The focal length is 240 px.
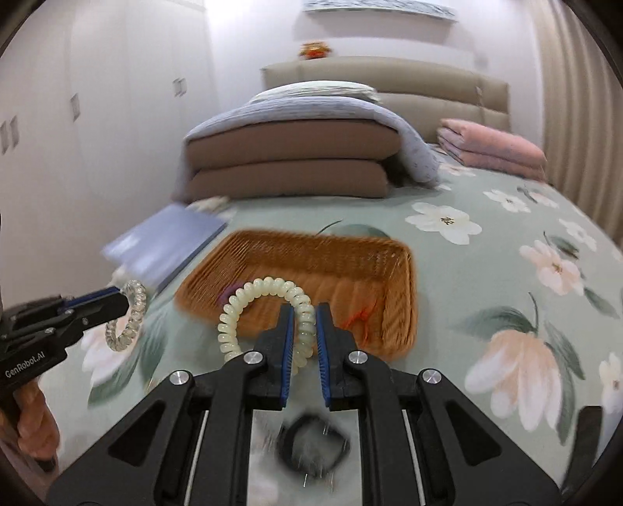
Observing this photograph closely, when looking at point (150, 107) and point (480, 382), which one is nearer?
point (480, 382)

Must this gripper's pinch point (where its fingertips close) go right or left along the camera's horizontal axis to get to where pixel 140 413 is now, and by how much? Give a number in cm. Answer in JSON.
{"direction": "left", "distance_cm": 5.0}

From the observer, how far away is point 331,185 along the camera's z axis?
2.085 feet

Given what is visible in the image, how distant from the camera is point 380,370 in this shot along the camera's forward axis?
0.071 metres

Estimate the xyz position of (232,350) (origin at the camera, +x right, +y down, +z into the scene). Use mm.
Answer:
(-37, 52, 112)

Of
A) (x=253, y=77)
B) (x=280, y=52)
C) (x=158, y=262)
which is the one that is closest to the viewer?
(x=158, y=262)

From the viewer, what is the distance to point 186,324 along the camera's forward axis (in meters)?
0.313

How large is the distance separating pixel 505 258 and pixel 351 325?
0.366 meters

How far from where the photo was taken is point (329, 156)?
0.619 m

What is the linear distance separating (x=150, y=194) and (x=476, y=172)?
1.781 m

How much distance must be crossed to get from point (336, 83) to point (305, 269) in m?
1.124

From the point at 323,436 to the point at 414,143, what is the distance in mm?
685

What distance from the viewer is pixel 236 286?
0.350 m

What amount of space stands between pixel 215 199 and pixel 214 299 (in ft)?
1.230

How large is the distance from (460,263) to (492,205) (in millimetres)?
391

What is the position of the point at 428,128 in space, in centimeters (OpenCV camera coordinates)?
(85.7, -82.9, 133.4)

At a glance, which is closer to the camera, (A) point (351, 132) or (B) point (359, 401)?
(B) point (359, 401)

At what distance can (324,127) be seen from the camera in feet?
1.907

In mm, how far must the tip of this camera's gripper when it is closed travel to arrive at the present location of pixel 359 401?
67

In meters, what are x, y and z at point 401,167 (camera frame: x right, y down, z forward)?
(0.299, -0.249, 0.662)

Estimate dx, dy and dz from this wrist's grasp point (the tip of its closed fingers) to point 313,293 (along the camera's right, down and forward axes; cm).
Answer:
(1.3, 2.6, 20.7)

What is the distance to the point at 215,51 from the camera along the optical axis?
4.768 ft

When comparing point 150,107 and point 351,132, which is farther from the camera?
point 150,107

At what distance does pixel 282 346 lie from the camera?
0.294 feet

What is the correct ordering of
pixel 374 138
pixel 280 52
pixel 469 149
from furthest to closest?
pixel 280 52
pixel 469 149
pixel 374 138

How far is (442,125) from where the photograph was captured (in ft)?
3.903

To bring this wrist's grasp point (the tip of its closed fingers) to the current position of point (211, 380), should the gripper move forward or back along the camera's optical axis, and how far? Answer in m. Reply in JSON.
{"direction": "back", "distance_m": 0.060}
